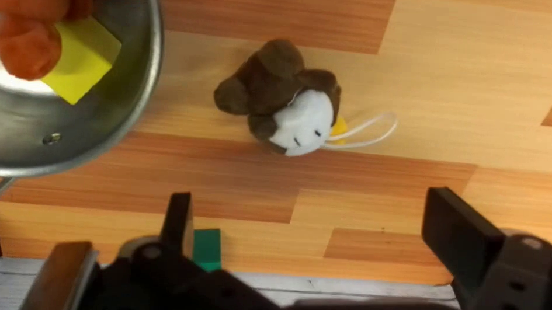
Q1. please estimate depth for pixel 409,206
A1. 0.293 meters

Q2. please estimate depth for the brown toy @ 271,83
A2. 0.202 meters

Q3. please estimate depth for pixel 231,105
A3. 0.207 meters

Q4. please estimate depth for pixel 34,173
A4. 0.180 meters

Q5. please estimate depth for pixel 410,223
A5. 0.302 meters

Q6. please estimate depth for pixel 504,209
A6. 0.302 meters

